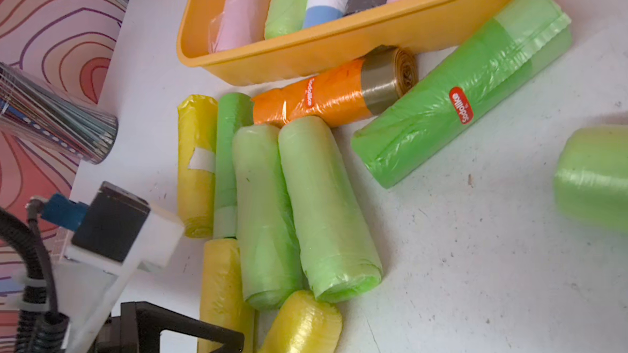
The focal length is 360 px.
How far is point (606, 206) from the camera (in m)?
0.178
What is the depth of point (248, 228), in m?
0.296
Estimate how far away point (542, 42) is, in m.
0.215
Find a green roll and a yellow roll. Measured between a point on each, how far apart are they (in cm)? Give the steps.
Green roll: pixel (526, 36), depth ≈ 21.8 cm
Yellow roll: pixel (197, 112), depth ≈ 39.5 cm
Difference in the image plane ≈ 27.0 cm
Depth difference = 39.5 - 21.8 = 17.7 cm
Straight-line distance = √(difference in the image plane² + depth difference²) = √(27.0² + 17.7²) = 32.3 cm
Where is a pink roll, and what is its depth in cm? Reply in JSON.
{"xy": [248, 0], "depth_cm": 40.2}
